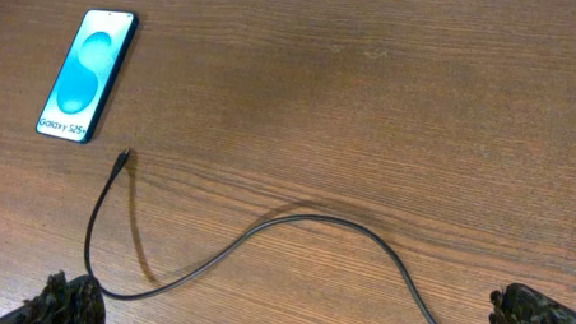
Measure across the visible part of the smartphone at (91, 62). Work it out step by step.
Real size ≈ 15.5 cm
Endpoints: (61, 136), (112, 11)
Apparent size = √((112 − 61)² + (136 − 11)²) = 135 px
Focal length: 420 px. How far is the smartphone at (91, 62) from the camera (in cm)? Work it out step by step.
Depth = focal length × real size ÷ apparent size = 420 × 15.5 ÷ 135 = 48.2 cm
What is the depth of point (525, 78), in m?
0.344
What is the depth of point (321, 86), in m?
0.390
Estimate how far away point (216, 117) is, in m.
0.408
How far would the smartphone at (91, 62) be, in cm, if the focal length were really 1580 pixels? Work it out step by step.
Depth = focal length × real size ÷ apparent size = 1580 × 15.5 ÷ 135 = 181.4 cm
